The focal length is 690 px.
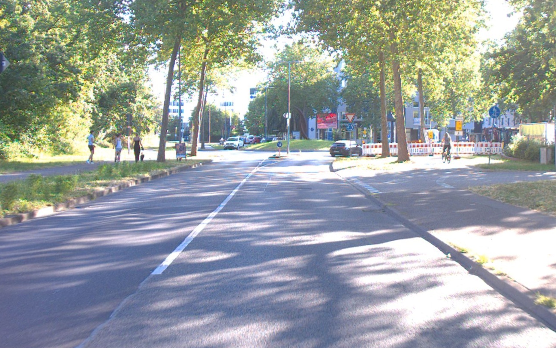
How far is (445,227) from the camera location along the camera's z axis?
11.9 m

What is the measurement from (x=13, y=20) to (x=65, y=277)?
1627 inches

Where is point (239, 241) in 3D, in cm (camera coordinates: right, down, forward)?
(-55, 93, 1008)

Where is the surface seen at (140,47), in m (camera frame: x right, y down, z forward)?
(-7.36, -6.44, 37.12)

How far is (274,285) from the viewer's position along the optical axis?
723cm

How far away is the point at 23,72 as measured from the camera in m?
42.6

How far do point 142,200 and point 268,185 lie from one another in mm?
6053

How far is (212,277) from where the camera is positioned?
297 inches

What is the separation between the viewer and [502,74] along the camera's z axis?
3917 centimetres

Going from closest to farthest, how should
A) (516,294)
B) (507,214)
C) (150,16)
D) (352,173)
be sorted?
(516,294) < (507,214) < (352,173) < (150,16)

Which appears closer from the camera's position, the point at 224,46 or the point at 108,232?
the point at 108,232

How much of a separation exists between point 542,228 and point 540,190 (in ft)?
21.4

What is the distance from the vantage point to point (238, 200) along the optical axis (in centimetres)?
1705

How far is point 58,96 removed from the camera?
173 feet

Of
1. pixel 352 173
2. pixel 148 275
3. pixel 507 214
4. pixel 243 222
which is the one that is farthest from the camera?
pixel 352 173

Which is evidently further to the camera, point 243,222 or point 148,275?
point 243,222

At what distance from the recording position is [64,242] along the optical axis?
1013 centimetres

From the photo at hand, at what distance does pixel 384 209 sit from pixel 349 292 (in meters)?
9.41

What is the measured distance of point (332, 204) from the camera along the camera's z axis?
54.7 feet

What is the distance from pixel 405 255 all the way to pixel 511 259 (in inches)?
53.3

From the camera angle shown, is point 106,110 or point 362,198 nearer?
point 362,198

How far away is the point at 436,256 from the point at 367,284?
239 cm

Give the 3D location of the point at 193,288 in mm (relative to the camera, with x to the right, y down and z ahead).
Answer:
(-830, 1065, 6898)
